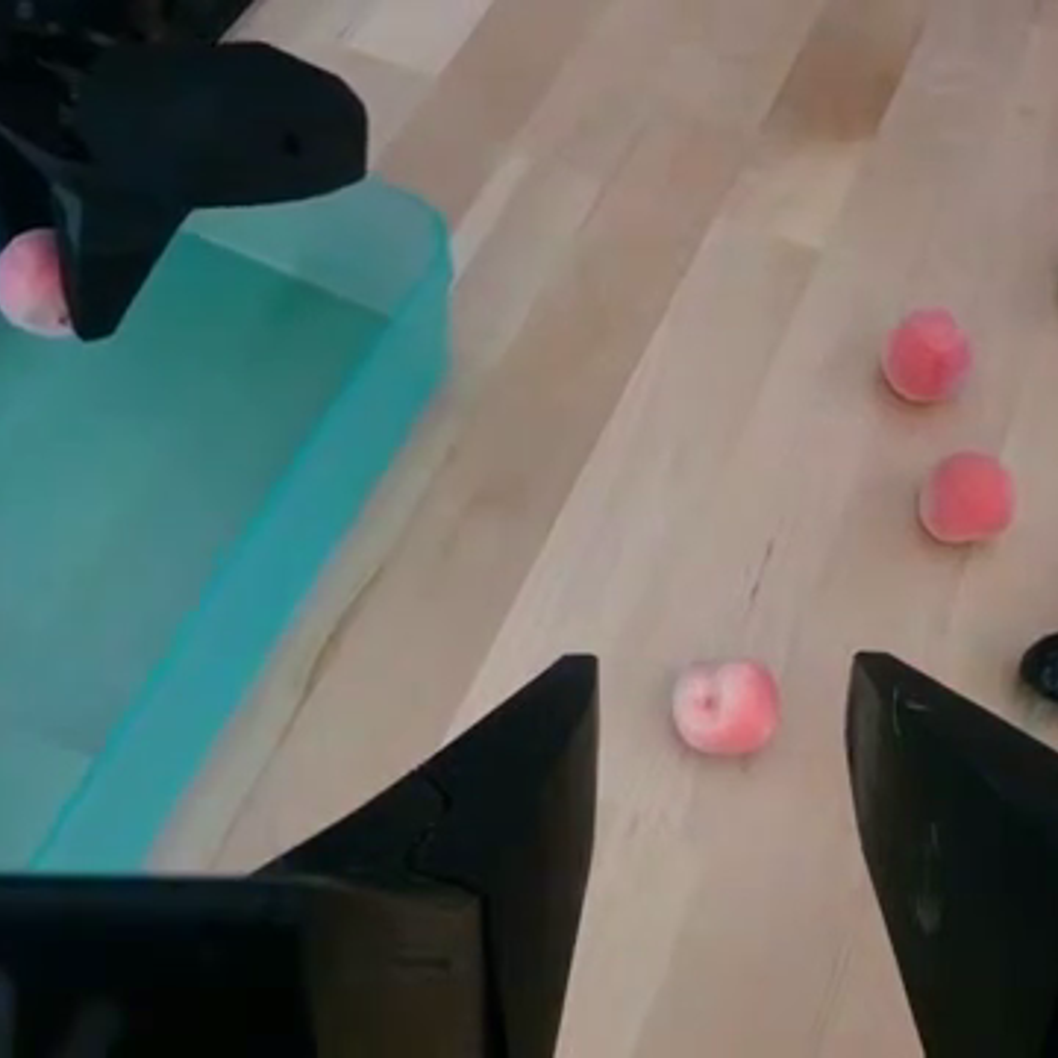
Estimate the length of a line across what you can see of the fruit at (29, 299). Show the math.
True span: about 3.0 cm
Endpoints: (18, 236), (35, 334)
Span in the image = sqrt((35 - 18)^2 + (334 - 236)^2) = 99 px
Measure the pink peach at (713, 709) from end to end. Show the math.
True span: about 3.4 cm
Endpoints: (671, 709), (780, 709)
Span in the image = 780 - 671 = 109 px
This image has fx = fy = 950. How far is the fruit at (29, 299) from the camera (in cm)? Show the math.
Depth = focal length * true span / span in the image = 950 * 3.0 / 99 = 28.8 cm
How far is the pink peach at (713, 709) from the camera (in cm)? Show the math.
Depth = focal length * true span / span in the image = 950 * 3.4 / 109 = 29.6 cm
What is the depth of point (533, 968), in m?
0.074
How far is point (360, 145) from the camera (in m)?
0.249
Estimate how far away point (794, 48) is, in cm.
43.9
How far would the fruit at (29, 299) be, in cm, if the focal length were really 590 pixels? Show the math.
Depth = focal length * true span / span in the image = 590 * 3.0 / 99 = 17.9 cm
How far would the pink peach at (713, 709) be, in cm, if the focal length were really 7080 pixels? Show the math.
Depth = focal length * true span / span in the image = 7080 * 3.4 / 109 = 220.8 cm
